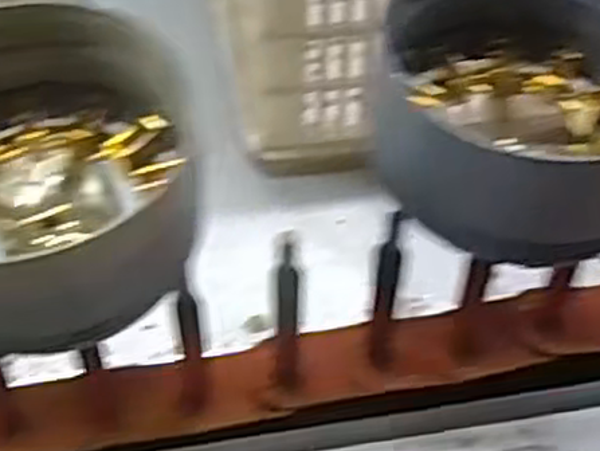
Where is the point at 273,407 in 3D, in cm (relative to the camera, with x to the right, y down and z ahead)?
(-1.5, 10.3, 55.3)

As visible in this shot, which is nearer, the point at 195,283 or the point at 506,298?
the point at 506,298

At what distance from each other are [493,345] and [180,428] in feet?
0.610

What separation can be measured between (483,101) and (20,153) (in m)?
0.219

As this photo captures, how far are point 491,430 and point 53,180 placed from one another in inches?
11.58

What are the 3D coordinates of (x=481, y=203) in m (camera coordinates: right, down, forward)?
(0.077, -0.010, 0.413)

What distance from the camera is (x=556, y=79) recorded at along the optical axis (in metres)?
0.458

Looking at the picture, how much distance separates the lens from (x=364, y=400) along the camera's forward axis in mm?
580

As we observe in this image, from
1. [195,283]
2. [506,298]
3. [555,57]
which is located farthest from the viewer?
[195,283]

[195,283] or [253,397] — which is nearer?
[253,397]

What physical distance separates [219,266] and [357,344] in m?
0.109

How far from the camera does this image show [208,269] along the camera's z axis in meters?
0.611

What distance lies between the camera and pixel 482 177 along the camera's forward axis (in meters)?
0.412

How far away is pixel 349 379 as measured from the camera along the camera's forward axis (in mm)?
565

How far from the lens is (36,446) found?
54.7cm

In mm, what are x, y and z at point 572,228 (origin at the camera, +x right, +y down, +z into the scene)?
(114, 1, 409)

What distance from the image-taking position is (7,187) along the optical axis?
1.419 ft

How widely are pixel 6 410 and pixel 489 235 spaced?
285mm

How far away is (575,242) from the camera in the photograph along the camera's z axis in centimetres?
41.0

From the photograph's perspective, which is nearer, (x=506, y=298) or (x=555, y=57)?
(x=555, y=57)

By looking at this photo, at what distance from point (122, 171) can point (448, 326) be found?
0.726 ft

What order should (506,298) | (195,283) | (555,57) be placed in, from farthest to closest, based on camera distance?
(195,283) > (506,298) > (555,57)

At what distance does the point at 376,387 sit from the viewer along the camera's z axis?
0.571m
